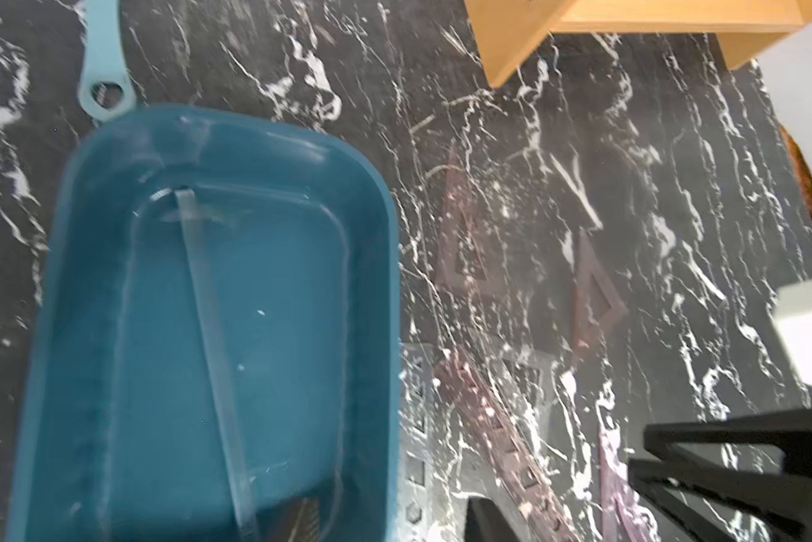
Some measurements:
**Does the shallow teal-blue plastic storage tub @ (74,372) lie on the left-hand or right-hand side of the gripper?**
Left, that's it.

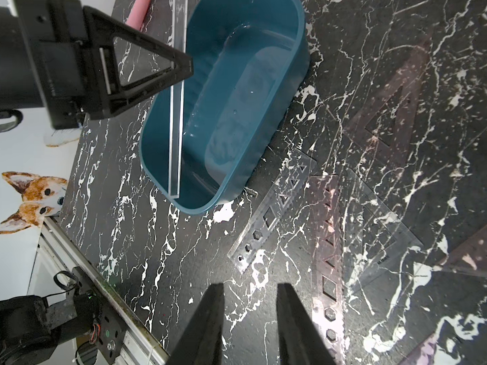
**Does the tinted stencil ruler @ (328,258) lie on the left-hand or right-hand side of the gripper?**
Right, that's it.

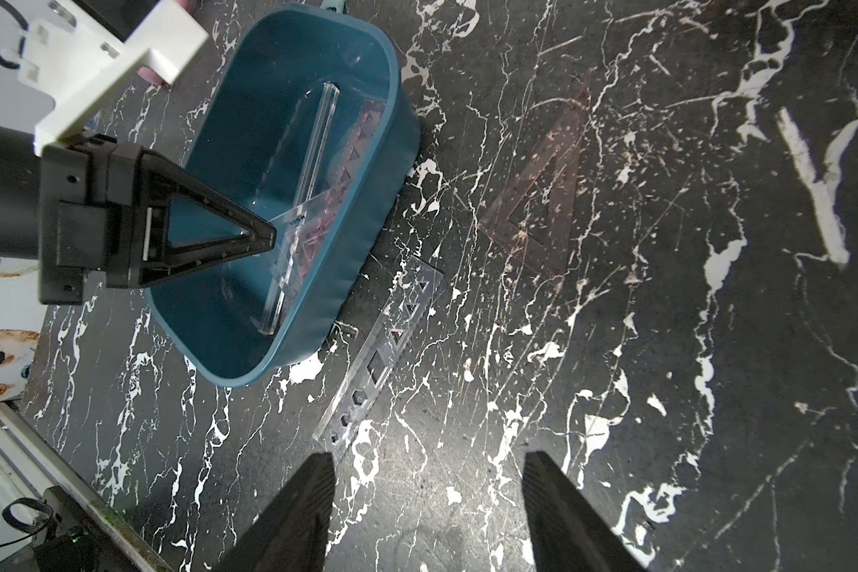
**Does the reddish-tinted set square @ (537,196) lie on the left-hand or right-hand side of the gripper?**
Right, that's it.

